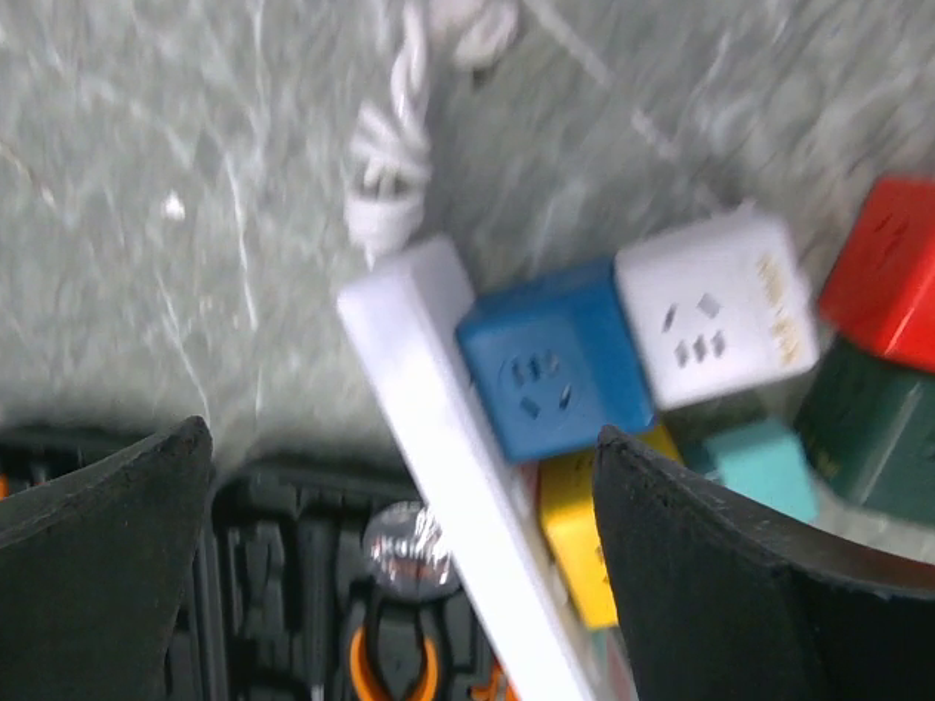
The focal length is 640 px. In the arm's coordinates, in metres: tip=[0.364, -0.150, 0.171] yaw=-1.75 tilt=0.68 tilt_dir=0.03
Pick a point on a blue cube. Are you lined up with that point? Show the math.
Blue cube: at (545, 332)
Spot straight below the gripper: (448, 358)
Offset right in the picture ~ 0.033 m
Offset up in the picture ~ 0.008 m
Picture right, in the arm's axes = (cos(yaw), sin(yaw)) = (cos(-1.75), sin(-1.75)) = (-0.178, -0.984)
Picture up, in the arm's axes = (-sin(yaw), cos(yaw)) = (0.984, -0.178)
Move = offset right * picture right + offset up * picture up = 0.033 * (-0.178, -0.984) + 0.008 * (0.984, -0.178) = (0.002, -0.034) m
Target = tip + move = (0.364, -0.150) + (0.002, -0.034) = (0.366, -0.184) m
Length of the move = sqrt(0.002**2 + (-0.034)**2) = 0.034 m
Lined up (within 0.02 m)? 0.034 >= 0.02, so no
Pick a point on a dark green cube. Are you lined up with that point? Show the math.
Dark green cube: at (923, 444)
Spot straight below the gripper: (448, 358)
Offset right in the picture ~ 0.169 m
Offset up in the picture ~ -0.028 m
Picture right, in the arm's axes = (cos(yaw), sin(yaw)) = (cos(-1.75), sin(-1.75)) = (-0.178, -0.984)
Picture up, in the arm's axes = (-sin(yaw), cos(yaw)) = (0.984, -0.178)
Move = offset right * picture right + offset up * picture up = 0.169 * (-0.178, -0.984) + (-0.028) * (0.984, -0.178) = (-0.058, -0.161) m
Target = tip + move = (0.364, -0.150) + (-0.058, -0.161) = (0.306, -0.311) m
Length of the move = sqrt((-0.058)**2 + (-0.161)**2) = 0.171 m
Lined up (within 0.02 m)? 0.171 >= 0.02, so no
